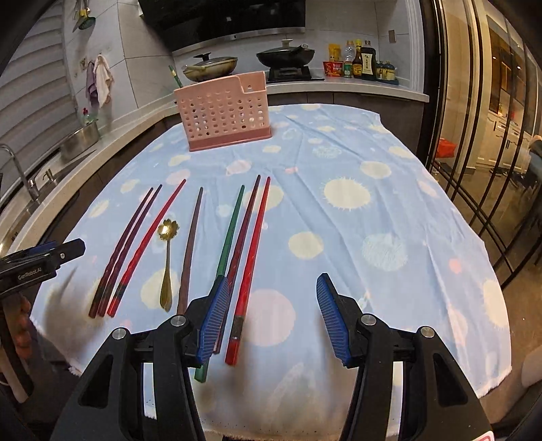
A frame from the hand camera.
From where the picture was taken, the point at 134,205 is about 29.3 centimeters away.
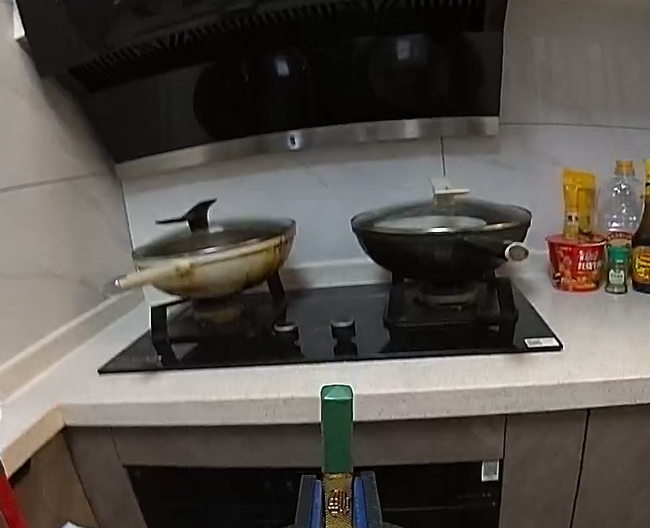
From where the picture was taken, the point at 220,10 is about 81.5 centimeters away.
